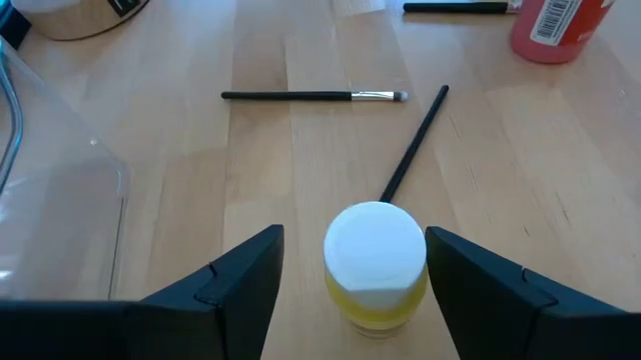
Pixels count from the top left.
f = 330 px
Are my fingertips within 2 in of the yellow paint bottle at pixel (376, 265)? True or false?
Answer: true
